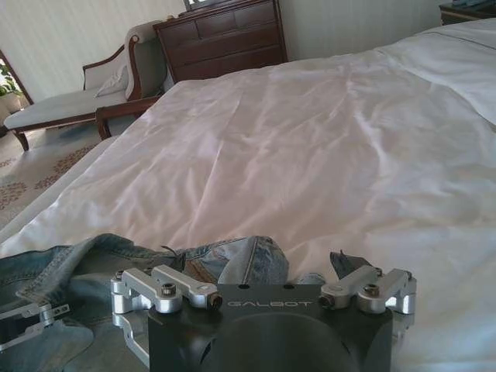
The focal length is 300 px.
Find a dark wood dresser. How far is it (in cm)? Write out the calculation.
Position in the image: (211, 42)
Edge pixels: (164, 51), (281, 26)
Size in pixels = √((281 - 164)² + (51 - 26)²) = 120 px
Physical size ≈ 112.6 cm
Distance from the camera = focal length · physical size / size in pixels = 300 · 112.6 / 120 = 281.5 cm
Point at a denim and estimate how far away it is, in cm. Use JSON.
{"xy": [73, 275], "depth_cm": 45.2}
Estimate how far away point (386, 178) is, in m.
0.559
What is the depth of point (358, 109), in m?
0.843
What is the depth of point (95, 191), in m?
0.759
